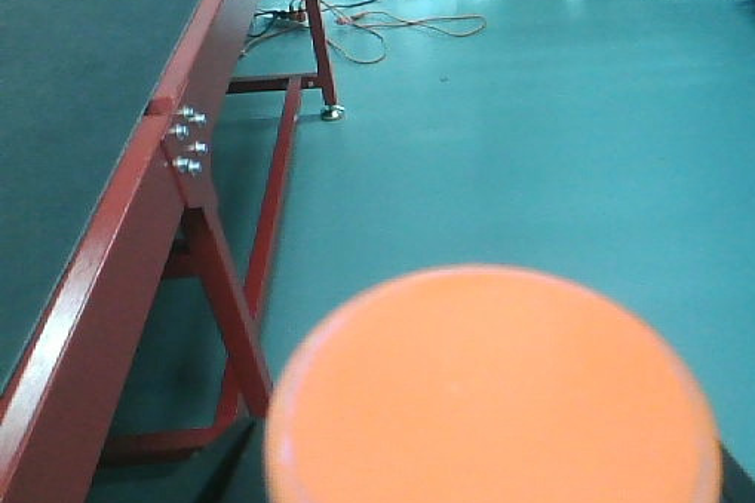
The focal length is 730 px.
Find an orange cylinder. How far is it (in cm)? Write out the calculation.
Location: (488, 434)
Endpoints: (264, 454), (720, 454)
Apparent span = 720 - 264 = 456 px
Real span ≈ 4.8 cm
Distance = focal length × real span / apparent span = 730 × 4.8 / 456 = 7.7 cm
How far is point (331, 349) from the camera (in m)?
0.085
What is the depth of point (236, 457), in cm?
9.9
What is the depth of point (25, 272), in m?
0.619
